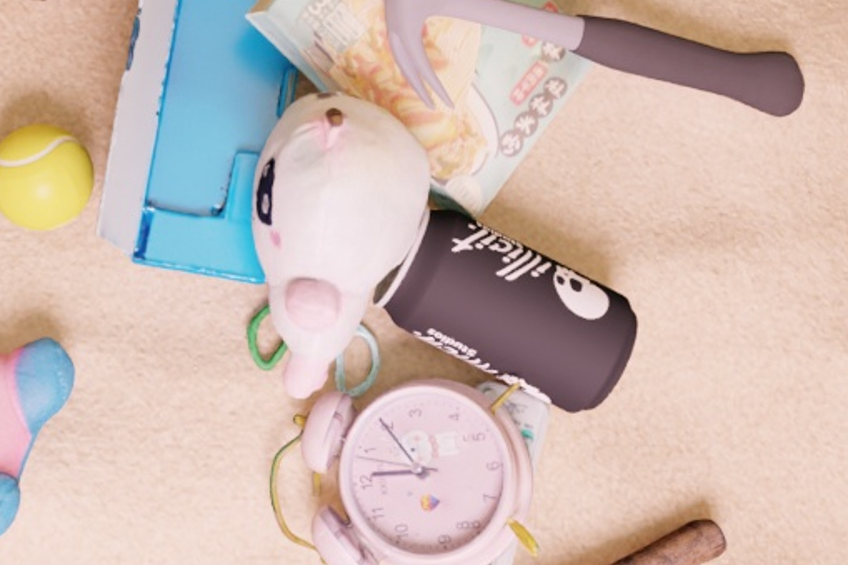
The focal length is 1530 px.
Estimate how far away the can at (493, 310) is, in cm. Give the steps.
Edges: (406, 260), (624, 369)
Physical size: about 15.0 cm
Size in the image = sqrt((624 - 406)^2 + (369 - 260)^2) = 244 px
Distance = focal length * physical size / size in the image = 1530 * 15.0 / 244 = 94.1 cm
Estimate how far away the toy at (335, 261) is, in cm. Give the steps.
Edges: (428, 161), (282, 382)
Physical size: about 15.6 cm
Size in the image = sqrt((428 - 282)^2 + (382 - 161)^2) = 265 px
Distance = focal length * physical size / size in the image = 1530 * 15.6 / 265 = 90.1 cm
